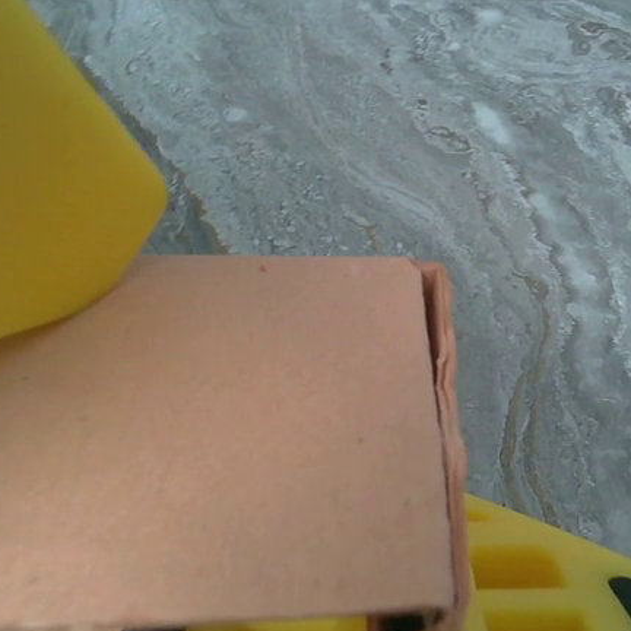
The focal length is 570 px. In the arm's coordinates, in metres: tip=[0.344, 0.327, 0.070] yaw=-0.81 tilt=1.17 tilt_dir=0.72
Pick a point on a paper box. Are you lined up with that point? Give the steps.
Paper box: pixel (221, 447)
Where the gripper would land if it went straight down: (407, 518)
Gap right in the image ~ -0.022 m
Gap up in the image ~ -0.008 m (measured in the arm's xy plane; from this camera angle, the point appears above the landing spot)
Image right, in the arm's axes = (cos(yaw), sin(yaw)) = (cos(-0.81), sin(-0.81)) = (0.689, -0.724)
Image up, in the arm's axes = (-sin(yaw), cos(yaw)) = (0.724, 0.689)
Move = gap right * image right + gap up * image up = -0.022 * (0.689, -0.724) + (-0.008) * (0.724, 0.689) = (-0.021, 0.010) m
New position = tip + move = (0.344, 0.327) + (-0.021, 0.010) = (0.323, 0.337) m
Distance to move = sqrt((-0.021)**2 + 0.010**2) = 0.023 m
Lined up (within 0.02 m)? 0.023 >= 0.02, so no
